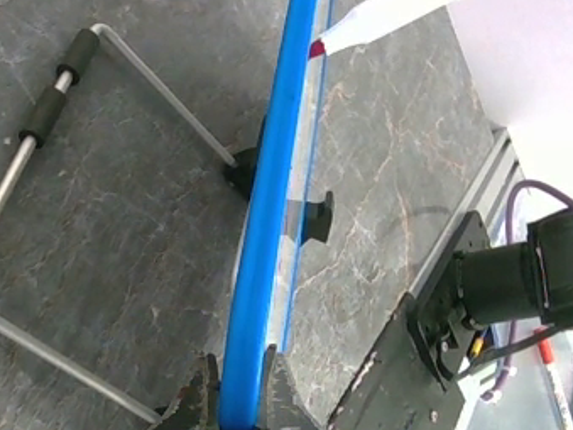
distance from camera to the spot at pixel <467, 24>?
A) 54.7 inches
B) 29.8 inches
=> B
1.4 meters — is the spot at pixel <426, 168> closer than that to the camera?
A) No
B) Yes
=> B
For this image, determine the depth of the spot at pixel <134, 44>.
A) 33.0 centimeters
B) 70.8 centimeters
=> A
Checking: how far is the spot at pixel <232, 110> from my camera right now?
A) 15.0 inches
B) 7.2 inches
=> A
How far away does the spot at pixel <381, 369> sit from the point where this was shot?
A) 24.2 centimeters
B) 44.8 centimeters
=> B
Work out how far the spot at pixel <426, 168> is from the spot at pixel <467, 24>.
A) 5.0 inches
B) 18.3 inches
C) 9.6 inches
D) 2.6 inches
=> C
